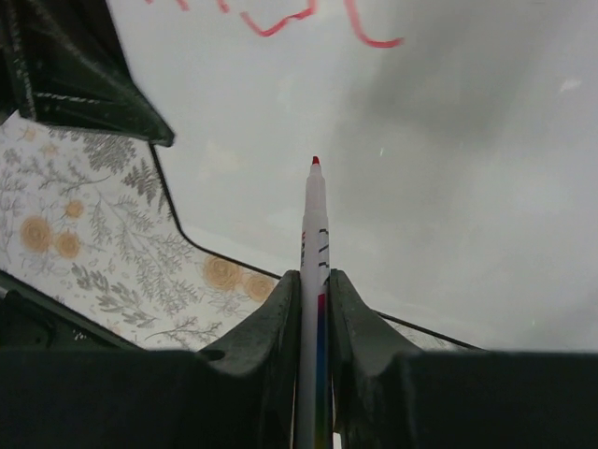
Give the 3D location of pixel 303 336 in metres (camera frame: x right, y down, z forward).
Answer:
(0.001, 0.031, 0.114)

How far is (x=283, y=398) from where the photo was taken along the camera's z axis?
76 millimetres

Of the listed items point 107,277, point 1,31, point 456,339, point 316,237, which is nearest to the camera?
point 316,237

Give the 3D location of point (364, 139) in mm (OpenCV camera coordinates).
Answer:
(55, -70, 332)

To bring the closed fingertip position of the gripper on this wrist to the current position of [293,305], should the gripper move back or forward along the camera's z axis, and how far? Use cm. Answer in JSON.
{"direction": "back", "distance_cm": 3.9}

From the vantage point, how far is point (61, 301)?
17.26 inches

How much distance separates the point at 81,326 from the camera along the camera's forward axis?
43.5 cm

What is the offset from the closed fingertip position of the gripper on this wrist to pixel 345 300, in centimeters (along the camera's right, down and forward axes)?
(0.7, 0.1, -4.1)

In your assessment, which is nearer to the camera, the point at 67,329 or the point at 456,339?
the point at 456,339

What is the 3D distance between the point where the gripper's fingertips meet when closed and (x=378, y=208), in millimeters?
216

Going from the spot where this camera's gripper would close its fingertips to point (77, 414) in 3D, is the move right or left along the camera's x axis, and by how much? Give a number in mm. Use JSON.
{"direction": "left", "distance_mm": 23}

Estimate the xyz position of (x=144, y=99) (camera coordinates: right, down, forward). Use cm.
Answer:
(-9.5, -7.7, 25.4)

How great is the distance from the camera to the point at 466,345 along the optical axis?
0.345 m

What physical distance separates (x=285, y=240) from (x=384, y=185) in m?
0.104

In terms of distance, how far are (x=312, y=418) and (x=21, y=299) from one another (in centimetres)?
46.6

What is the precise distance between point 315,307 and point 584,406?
0.093 meters

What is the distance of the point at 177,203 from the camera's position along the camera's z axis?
40.1 cm

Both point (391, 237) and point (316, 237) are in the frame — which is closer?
point (316, 237)

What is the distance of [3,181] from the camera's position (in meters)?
0.446

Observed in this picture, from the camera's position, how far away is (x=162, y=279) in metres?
0.410

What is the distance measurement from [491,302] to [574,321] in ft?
0.218

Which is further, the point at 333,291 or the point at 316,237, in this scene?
the point at 316,237

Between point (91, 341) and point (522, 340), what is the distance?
42.3 cm

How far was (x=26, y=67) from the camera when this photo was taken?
221 mm

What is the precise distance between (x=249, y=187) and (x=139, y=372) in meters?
0.354

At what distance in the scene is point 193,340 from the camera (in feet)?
1.331

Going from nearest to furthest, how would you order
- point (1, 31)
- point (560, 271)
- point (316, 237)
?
1. point (316, 237)
2. point (1, 31)
3. point (560, 271)
